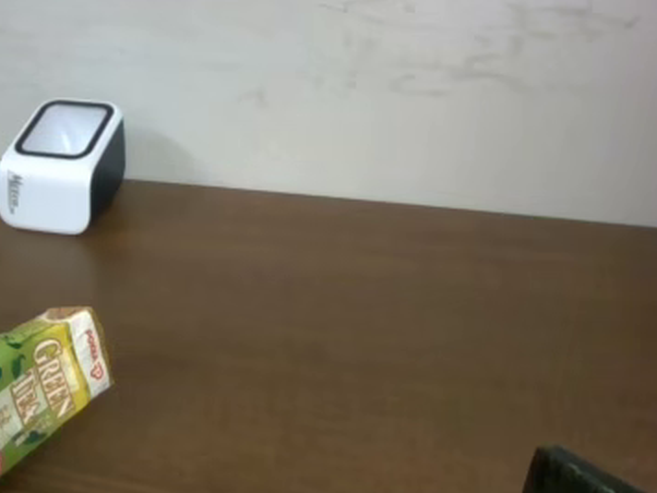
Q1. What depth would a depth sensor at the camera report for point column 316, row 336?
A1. 16.5 inches.

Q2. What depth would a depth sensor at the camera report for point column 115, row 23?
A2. 22.2 inches.

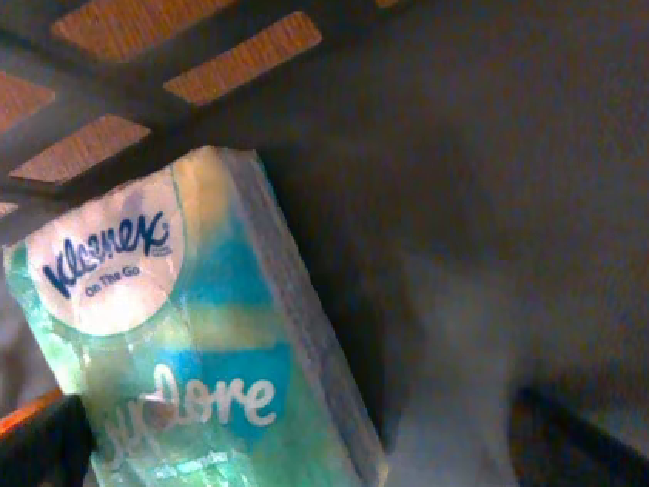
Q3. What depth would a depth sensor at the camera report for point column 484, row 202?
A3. 3.9 inches.

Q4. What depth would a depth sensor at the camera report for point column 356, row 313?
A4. 4.2 inches.

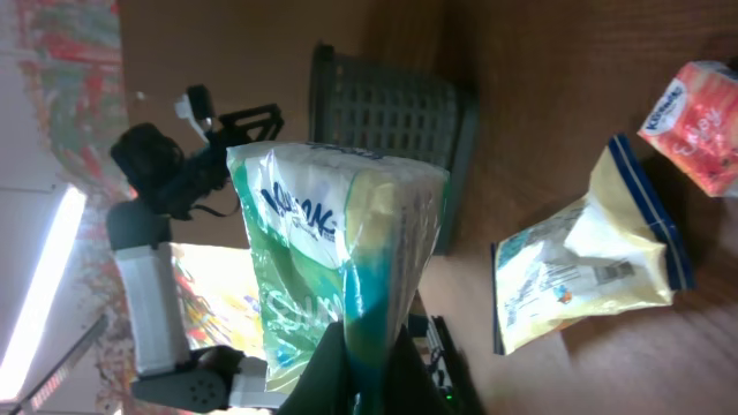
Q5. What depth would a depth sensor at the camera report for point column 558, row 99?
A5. 16.1 inches.

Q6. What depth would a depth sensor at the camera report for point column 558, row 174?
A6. 15.8 inches.

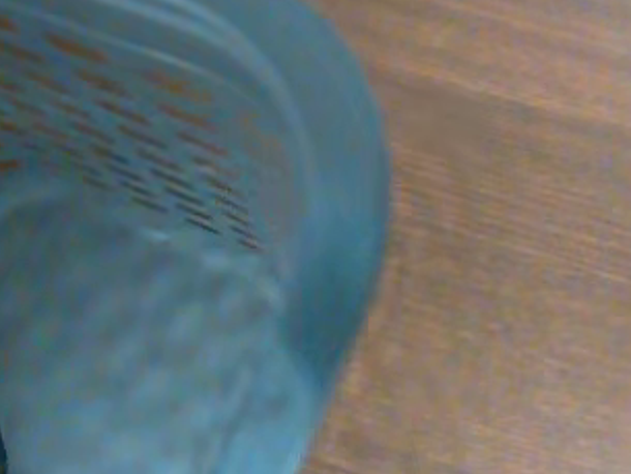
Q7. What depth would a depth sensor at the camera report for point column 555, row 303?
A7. 16.3 inches.

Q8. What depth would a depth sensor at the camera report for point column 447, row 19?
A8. 18.4 inches.

